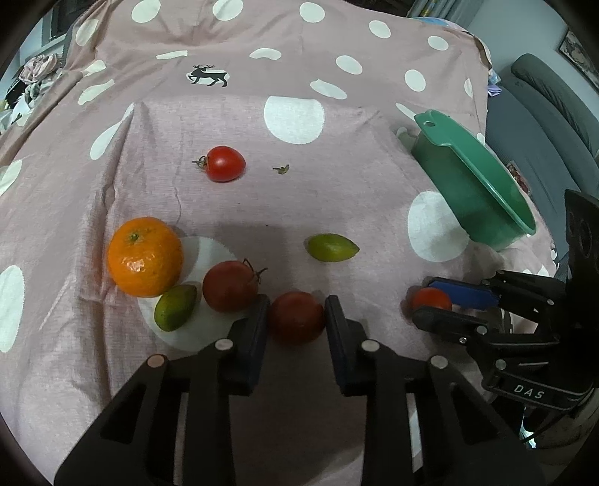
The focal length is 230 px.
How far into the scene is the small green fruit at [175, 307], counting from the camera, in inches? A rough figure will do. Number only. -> 4
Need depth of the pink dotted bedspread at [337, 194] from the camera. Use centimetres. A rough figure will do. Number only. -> 19
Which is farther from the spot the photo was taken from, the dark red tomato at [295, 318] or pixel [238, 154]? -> pixel [238, 154]
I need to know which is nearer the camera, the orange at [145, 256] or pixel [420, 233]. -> orange at [145, 256]
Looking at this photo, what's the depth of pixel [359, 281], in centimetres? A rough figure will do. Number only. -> 15
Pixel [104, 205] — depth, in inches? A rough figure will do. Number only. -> 4
